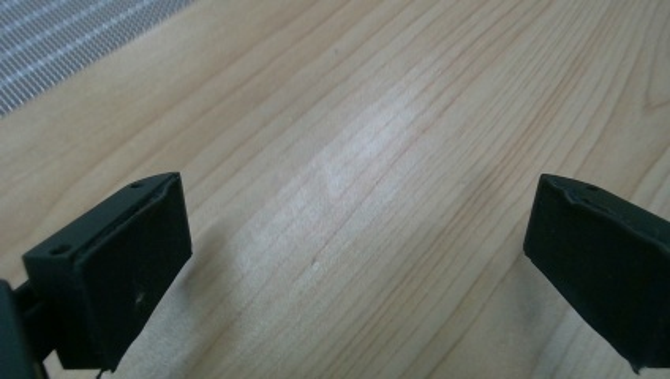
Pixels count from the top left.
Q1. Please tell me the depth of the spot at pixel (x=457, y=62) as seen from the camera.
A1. Approximately 0.137 m

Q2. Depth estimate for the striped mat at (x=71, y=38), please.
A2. Approximately 0.136 m

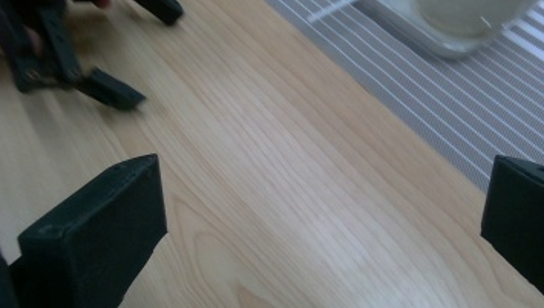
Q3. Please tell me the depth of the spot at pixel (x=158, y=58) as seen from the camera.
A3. Approximately 0.286 m

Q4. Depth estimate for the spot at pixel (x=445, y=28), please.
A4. Approximately 0.281 m

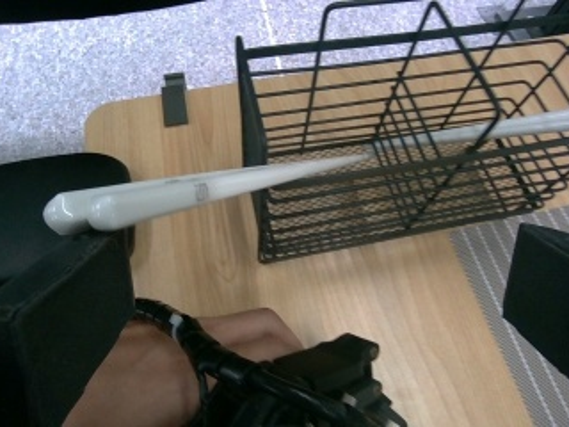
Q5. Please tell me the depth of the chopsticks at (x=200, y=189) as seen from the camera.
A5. Approximately 0.104 m

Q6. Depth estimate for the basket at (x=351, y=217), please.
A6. Approximately 0.275 m

